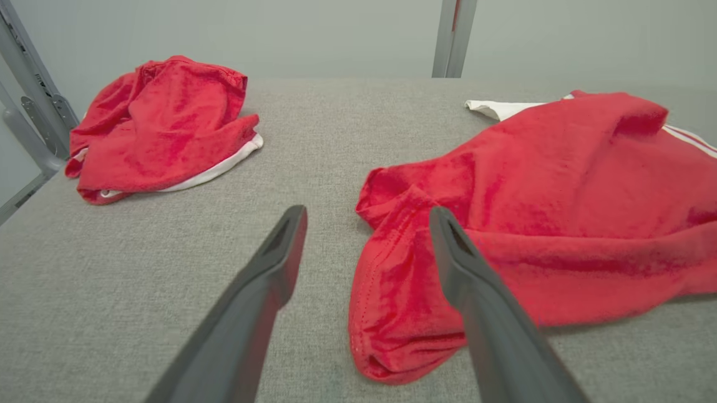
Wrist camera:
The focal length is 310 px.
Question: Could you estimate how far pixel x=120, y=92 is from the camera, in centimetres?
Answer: approx. 34.0 cm

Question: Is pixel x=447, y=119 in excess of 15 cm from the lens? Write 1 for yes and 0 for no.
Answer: 1

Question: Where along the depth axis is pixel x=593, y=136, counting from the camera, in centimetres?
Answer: approx. 20.7 cm

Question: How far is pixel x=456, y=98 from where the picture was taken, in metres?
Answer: approx. 0.380 m

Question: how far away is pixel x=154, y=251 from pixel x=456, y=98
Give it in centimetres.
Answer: approx. 35.6 cm

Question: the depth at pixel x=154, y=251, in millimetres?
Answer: approx. 206 mm

